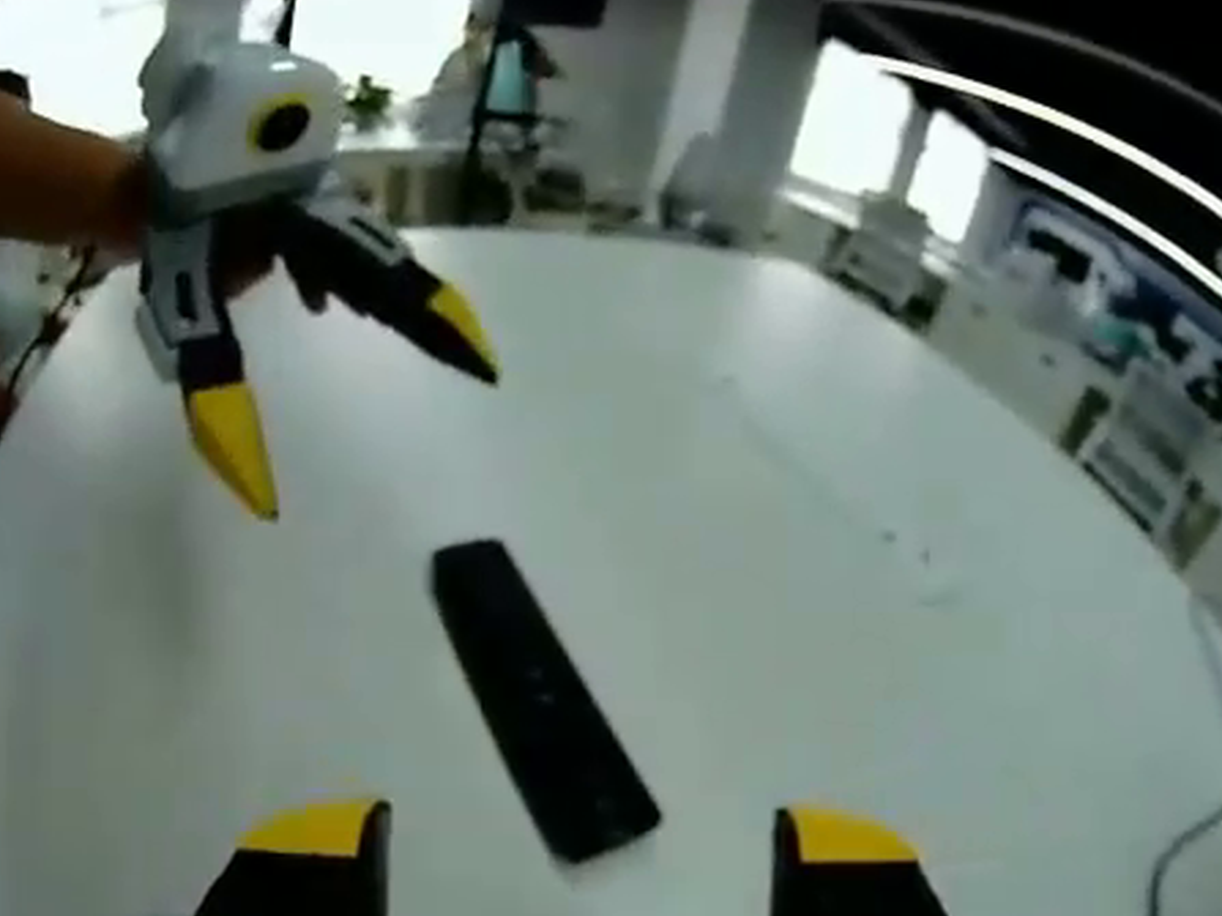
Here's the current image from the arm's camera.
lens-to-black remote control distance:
18.6cm.
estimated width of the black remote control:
4.0cm.
